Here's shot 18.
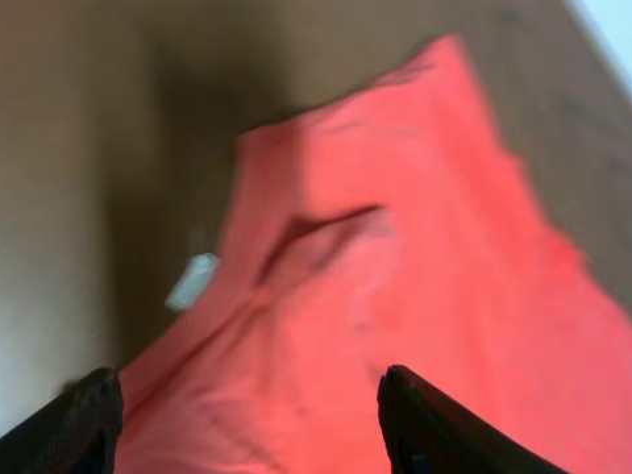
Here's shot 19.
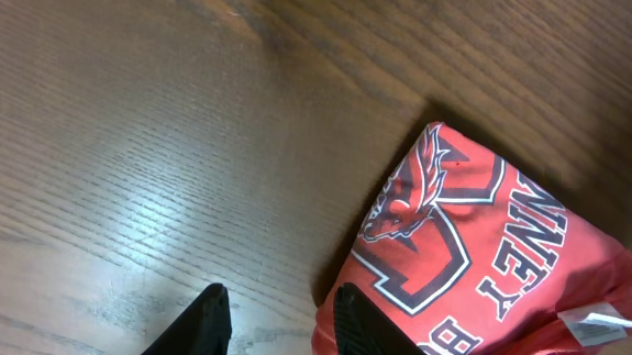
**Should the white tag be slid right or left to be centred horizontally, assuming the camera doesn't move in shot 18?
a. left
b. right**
b

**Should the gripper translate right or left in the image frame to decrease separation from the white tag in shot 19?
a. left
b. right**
b

